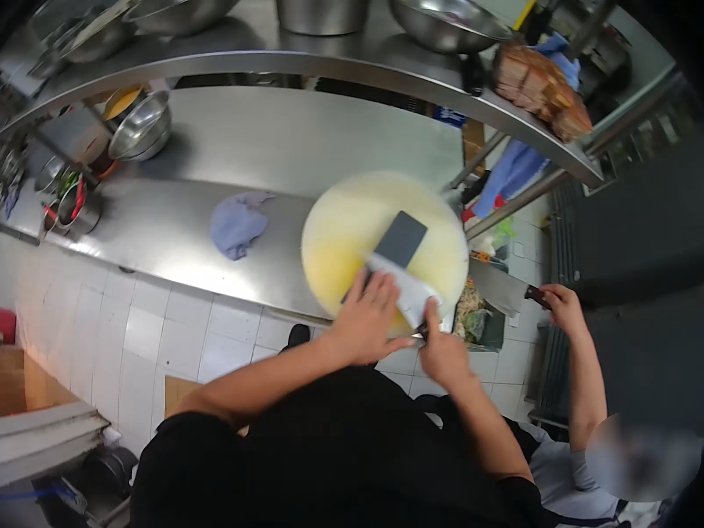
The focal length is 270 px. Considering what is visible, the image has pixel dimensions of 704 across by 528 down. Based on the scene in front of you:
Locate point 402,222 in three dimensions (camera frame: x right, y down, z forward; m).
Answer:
(0.103, -0.085, 0.538)

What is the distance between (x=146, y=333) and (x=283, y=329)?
832 millimetres

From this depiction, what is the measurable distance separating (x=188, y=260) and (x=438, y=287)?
586mm

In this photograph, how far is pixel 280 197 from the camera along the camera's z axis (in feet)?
2.130

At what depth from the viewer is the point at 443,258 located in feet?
1.765

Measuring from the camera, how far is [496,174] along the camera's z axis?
537mm

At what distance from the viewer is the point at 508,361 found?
139.8cm

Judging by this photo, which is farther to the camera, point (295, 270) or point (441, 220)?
point (295, 270)

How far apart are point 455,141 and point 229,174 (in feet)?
2.308

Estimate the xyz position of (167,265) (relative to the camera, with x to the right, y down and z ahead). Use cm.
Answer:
(-47.0, -0.2, 57.9)

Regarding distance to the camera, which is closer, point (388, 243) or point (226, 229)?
point (388, 243)

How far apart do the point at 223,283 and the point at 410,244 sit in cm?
43.5

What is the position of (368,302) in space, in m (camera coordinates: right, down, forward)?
(0.028, 0.064, 0.447)

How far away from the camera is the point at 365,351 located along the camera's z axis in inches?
15.56

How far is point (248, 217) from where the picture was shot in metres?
0.598

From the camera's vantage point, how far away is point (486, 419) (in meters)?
0.336

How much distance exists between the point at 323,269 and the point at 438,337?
251 mm

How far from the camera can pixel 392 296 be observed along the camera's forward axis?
1.561ft

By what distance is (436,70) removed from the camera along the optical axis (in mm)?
260

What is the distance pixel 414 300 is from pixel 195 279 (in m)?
0.507
